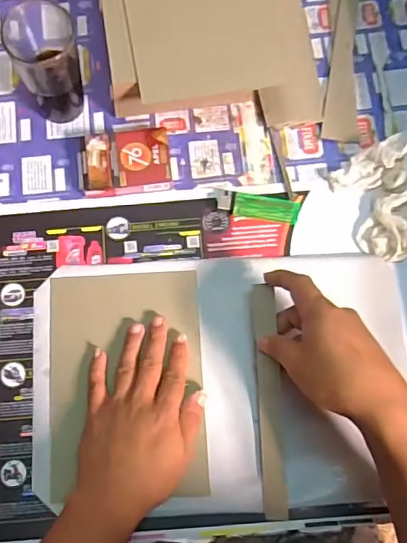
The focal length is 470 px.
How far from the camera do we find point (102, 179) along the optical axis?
472 millimetres

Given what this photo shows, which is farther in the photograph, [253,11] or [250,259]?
[253,11]

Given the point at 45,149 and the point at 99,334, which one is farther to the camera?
the point at 45,149

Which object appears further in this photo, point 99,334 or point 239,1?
point 239,1

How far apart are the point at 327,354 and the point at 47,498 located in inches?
10.71

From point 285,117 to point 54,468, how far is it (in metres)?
0.423

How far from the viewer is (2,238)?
468mm

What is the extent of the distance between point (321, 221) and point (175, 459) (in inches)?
10.95

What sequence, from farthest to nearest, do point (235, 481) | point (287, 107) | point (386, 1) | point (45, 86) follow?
point (386, 1) → point (287, 107) → point (45, 86) → point (235, 481)

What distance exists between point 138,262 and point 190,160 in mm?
125

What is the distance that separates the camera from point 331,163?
51.7 centimetres

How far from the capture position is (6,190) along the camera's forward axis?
48.6cm

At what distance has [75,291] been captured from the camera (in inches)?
17.80

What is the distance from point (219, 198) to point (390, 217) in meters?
0.168

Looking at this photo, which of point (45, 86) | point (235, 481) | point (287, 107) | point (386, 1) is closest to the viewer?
point (235, 481)

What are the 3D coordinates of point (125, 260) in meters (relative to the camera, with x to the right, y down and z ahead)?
(-0.079, -0.010, 0.469)

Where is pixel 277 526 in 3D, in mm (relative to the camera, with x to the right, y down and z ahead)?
(65, 224, 398)

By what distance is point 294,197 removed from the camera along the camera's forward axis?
50.1 centimetres

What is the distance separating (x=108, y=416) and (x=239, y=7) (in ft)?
1.475

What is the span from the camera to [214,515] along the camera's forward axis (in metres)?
0.395

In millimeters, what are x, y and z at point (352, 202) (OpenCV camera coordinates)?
(150, -68, 507)

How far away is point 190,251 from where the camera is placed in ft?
1.568

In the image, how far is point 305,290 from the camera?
1.308 feet
